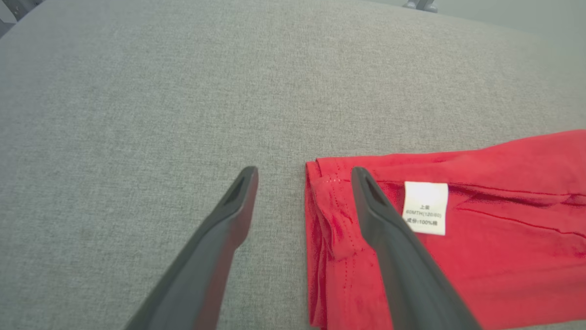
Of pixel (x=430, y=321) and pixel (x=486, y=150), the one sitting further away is pixel (x=486, y=150).
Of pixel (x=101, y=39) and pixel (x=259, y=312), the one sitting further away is pixel (x=101, y=39).
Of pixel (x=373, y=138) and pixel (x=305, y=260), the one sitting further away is pixel (x=373, y=138).
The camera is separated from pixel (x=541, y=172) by 162 mm.
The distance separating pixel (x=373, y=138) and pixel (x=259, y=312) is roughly 150 mm.
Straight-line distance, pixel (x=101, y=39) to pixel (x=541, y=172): 398 mm.
